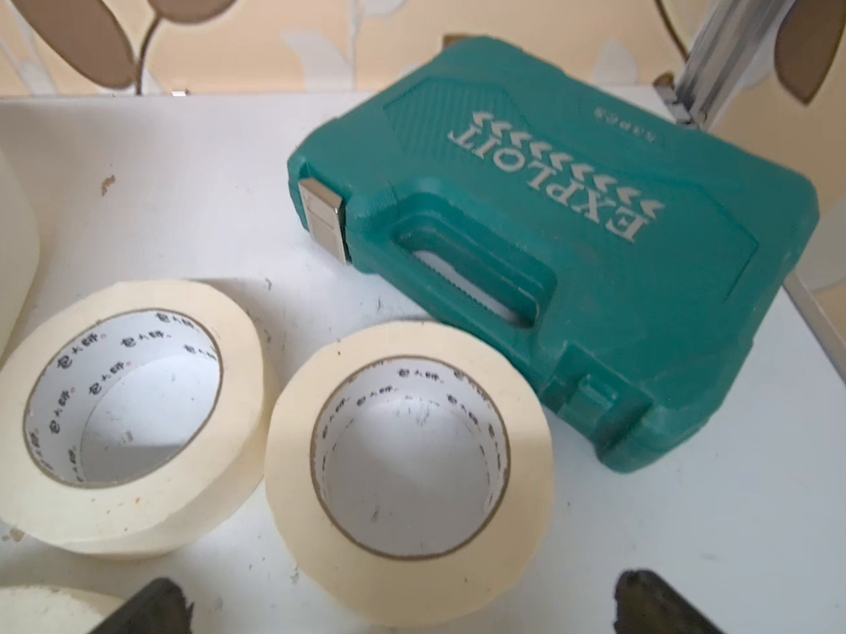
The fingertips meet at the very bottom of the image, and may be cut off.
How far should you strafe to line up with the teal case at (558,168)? Right 3.4 in.
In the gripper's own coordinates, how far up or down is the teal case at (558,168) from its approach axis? Up 2.6 in.
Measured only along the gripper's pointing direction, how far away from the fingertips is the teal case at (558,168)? 7.8 in.
